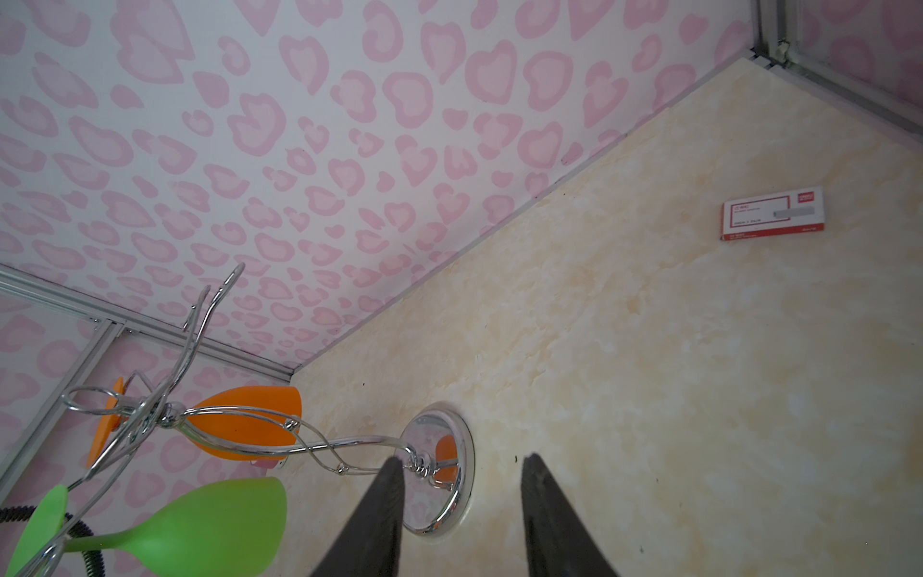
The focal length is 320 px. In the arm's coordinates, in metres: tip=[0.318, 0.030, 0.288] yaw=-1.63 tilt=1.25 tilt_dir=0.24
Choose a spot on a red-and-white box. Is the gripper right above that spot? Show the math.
Red-and-white box: pixel (783, 213)
Where the gripper would land: (684, 529)
Offset right in the image ≈ 0.172 m
Offset up in the image ≈ 0.218 m
Image right, in the arm's axes = (cos(yaw), sin(yaw)) = (cos(-1.63), sin(-1.63)) = (-0.059, -0.998)
Image up, in the arm's axes = (-sin(yaw), cos(yaw)) = (0.998, -0.059)
Move = offset right * image right + offset up * image up = 0.172 * (-0.059, -0.998) + 0.218 * (0.998, -0.059) = (0.207, -0.185) m
Target = tip + move = (0.318, 0.030) + (0.207, -0.185) = (0.525, -0.155) m
Distance to move = sqrt(0.207^2 + (-0.185)^2) = 0.278 m
Lined up (within 0.02 m)? 0.278 >= 0.02, so no
